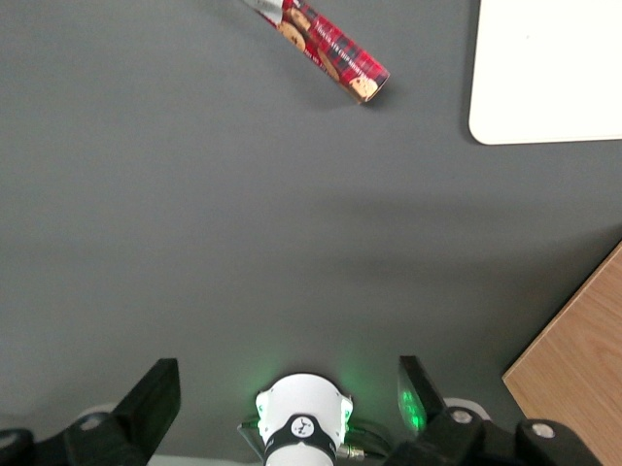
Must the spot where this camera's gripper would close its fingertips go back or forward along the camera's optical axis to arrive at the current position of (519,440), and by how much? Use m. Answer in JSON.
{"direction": "back", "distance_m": 0.068}

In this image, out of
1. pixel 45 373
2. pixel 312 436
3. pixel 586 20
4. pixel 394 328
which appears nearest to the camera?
pixel 586 20

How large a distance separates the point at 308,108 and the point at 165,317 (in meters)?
0.437

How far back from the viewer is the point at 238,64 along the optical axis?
20.25 inches

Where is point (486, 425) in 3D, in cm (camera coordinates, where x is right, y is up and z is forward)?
(4.8, -5.2, 10.4)

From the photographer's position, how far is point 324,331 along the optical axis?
0.671 metres

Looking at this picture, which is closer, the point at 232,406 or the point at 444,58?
the point at 444,58

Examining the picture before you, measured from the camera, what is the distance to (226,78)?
521 millimetres

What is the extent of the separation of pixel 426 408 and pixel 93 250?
0.651m

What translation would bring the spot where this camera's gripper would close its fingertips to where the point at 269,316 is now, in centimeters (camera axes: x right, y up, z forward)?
(-6.5, -8.4, 49.8)

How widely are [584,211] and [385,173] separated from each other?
0.313m

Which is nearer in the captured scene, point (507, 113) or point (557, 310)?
point (507, 113)

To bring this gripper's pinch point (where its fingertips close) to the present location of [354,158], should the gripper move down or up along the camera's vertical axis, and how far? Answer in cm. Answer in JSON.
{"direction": "up", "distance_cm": 16.9}

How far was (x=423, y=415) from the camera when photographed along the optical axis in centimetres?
11.3

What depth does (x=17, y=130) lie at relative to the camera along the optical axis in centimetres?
55.6

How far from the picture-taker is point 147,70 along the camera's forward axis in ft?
1.709

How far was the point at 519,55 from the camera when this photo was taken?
0.497 m

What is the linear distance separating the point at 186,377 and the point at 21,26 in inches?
23.93

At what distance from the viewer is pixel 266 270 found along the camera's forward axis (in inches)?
24.68

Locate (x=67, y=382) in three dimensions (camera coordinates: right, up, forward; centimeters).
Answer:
(-48.2, -28.2, 73.4)

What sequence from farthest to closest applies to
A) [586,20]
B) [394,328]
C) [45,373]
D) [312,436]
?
1. [45,373]
2. [394,328]
3. [312,436]
4. [586,20]

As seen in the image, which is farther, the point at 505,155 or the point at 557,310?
the point at 557,310

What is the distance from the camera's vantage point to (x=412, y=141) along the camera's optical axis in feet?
1.784

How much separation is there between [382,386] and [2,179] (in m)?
0.732

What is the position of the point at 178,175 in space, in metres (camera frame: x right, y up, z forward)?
(-0.206, 0.096, 0.573)

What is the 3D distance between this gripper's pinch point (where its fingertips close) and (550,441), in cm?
10.1

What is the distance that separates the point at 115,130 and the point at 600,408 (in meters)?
0.778
